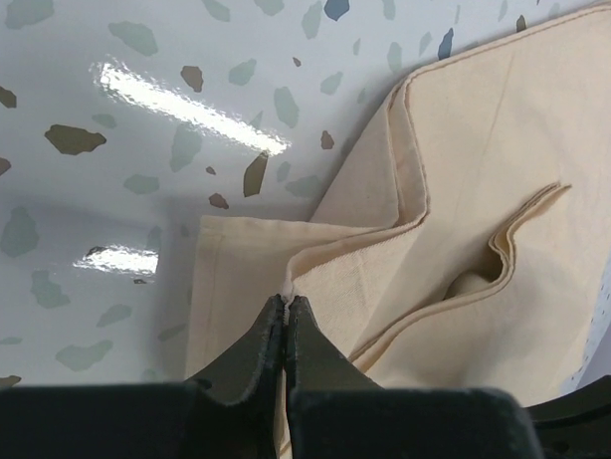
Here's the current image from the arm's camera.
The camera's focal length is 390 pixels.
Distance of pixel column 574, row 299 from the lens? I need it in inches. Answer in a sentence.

It's about 16.1 inches away.

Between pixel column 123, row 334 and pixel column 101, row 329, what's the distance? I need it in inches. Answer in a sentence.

I get 0.4 inches.

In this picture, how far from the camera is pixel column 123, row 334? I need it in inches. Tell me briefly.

Roughly 7.1 inches.

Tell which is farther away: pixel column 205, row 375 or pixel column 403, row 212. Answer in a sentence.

The more distant is pixel column 403, row 212.

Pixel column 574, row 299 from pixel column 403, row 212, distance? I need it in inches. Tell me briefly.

Around 12.7 inches, point to point.

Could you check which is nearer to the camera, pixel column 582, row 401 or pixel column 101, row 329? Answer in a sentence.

Pixel column 101, row 329 sits closer.

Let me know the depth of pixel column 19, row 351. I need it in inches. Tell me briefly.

Estimated at 6.2 inches.

